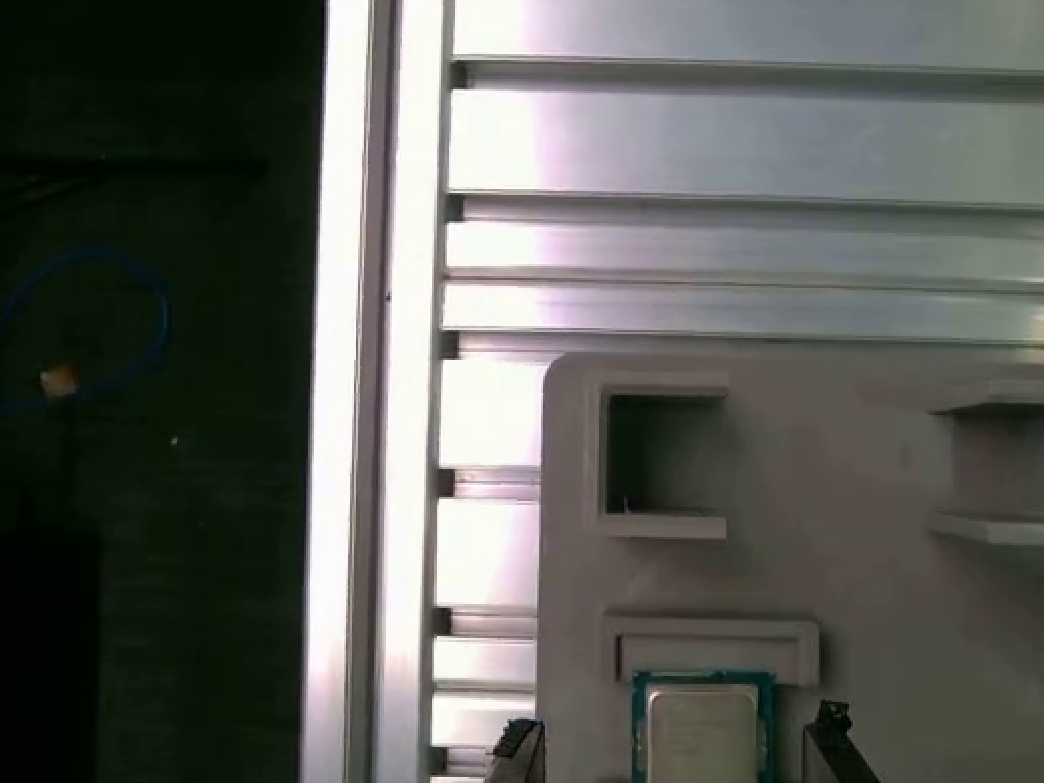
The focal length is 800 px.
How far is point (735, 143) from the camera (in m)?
0.233
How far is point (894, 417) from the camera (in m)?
0.224
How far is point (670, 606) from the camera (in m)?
0.223
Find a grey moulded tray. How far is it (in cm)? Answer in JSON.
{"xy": [1038, 445], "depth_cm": 21.2}
